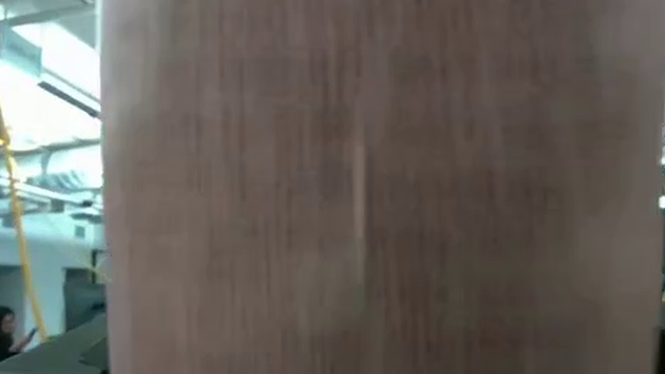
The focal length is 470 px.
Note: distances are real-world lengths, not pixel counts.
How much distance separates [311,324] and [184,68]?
0.099 feet

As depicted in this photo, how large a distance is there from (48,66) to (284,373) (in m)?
4.117

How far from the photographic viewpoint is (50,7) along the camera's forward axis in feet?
10.691

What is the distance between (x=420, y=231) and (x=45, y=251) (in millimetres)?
4767

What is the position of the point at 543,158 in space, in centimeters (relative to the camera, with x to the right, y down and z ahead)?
(2.2, -0.3, 4.7)

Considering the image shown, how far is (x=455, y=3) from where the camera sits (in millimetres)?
47

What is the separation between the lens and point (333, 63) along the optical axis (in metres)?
0.048

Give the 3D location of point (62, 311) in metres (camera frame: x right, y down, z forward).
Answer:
(-2.228, 1.030, 3.828)

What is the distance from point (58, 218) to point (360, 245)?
490.2cm

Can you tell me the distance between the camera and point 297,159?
49 millimetres

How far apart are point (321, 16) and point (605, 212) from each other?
0.036 m

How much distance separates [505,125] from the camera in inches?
1.85

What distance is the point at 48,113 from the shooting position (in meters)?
3.816

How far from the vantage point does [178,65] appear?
49mm

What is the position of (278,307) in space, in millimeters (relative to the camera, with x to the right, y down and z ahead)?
(-6, 13, 50)

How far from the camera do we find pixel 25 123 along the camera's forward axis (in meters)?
3.835

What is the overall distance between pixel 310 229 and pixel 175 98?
20mm

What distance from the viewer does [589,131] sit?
0.047 meters
